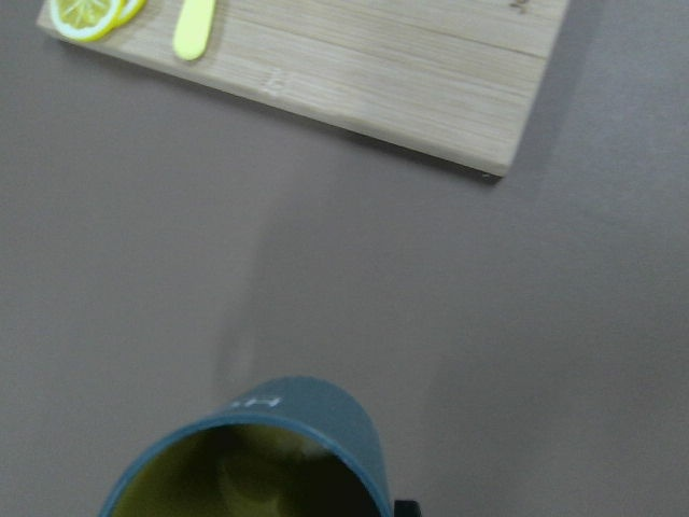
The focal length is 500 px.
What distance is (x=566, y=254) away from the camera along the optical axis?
26.7 centimetres

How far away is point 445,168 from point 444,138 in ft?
0.069

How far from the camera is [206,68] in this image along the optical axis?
1.008 feet

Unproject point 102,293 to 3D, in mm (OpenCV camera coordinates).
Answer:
(-158, 24, 323)

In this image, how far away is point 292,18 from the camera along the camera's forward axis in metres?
0.299

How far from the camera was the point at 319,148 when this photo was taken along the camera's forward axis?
30.4 cm

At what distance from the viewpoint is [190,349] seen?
30.6 centimetres

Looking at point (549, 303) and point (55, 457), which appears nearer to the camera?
point (549, 303)

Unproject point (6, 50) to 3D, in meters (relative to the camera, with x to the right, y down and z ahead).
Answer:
(-0.250, -0.152, 0.364)

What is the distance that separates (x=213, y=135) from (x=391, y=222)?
129 millimetres

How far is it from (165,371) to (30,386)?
9.9 centimetres

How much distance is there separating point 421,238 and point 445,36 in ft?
0.373

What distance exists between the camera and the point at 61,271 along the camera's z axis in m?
0.332

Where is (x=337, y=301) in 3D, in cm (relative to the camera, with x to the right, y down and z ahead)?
(-0.5, 2.6, 29.0)

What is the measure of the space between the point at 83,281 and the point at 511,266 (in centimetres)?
26.9

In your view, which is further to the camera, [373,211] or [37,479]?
[37,479]

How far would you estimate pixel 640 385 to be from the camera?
0.830ft

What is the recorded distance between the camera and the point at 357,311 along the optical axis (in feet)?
0.943

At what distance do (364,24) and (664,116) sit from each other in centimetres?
17.2

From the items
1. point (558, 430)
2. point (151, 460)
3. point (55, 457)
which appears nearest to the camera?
point (151, 460)

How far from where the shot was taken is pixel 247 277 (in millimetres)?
304

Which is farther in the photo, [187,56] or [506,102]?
[187,56]

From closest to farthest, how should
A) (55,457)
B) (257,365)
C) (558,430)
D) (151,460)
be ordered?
1. (151,460)
2. (558,430)
3. (257,365)
4. (55,457)
